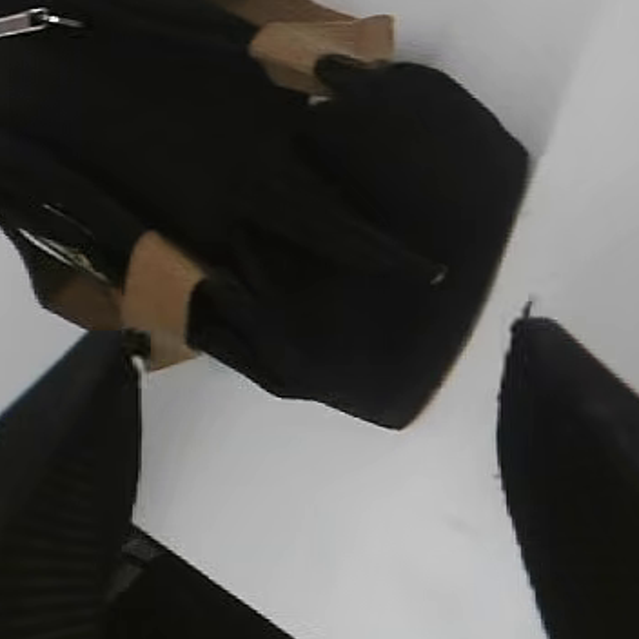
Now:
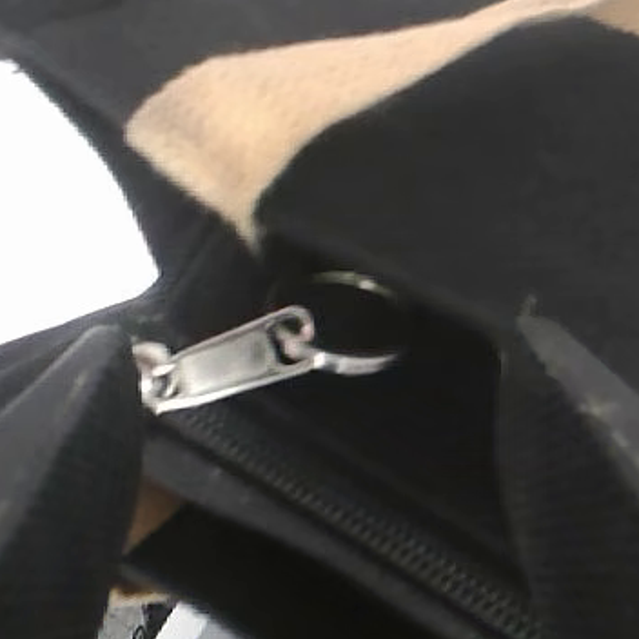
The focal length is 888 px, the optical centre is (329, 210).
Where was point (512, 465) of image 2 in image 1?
on the gripper
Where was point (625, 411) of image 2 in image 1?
on the gripper
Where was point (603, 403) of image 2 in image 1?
on the gripper
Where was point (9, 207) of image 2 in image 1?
out of view
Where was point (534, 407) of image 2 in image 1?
on the gripper
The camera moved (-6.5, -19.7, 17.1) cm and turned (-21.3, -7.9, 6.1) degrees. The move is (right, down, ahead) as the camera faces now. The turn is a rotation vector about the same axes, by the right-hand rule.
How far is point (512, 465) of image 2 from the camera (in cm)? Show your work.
Match in image 1: it moves with the camera, so can't triangulate
Estimated depth ≈ 11.2 cm
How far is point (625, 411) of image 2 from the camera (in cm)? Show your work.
Match in image 1: it moves with the camera, so can't triangulate
Estimated depth ≈ 9.3 cm
